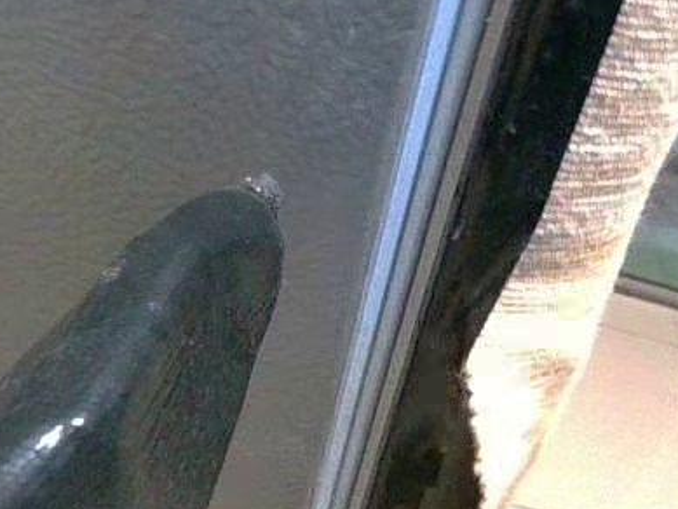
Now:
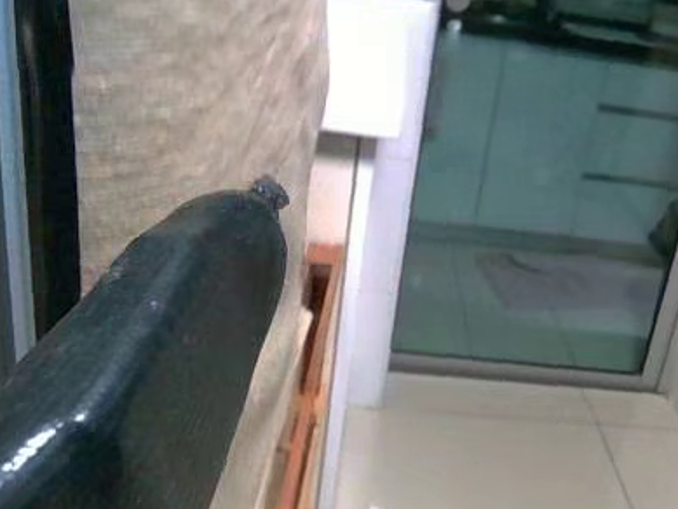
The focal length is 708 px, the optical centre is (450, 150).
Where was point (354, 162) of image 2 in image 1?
hidden
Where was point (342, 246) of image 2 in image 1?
hidden
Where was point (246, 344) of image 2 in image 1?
on the gripper
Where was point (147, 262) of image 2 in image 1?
on the gripper
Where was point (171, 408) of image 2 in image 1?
on the gripper
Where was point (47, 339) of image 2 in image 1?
on the gripper
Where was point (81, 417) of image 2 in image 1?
on the gripper
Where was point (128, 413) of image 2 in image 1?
on the gripper
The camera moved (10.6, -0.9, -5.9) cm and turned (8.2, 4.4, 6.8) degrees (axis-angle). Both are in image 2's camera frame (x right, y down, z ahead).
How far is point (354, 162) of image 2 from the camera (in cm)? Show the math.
Match in image 1: hidden, so can't triangulate
Estimated depth: about 71.5 cm
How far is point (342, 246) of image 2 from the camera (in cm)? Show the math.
Match in image 1: hidden, so can't triangulate
Estimated depth: about 73.8 cm
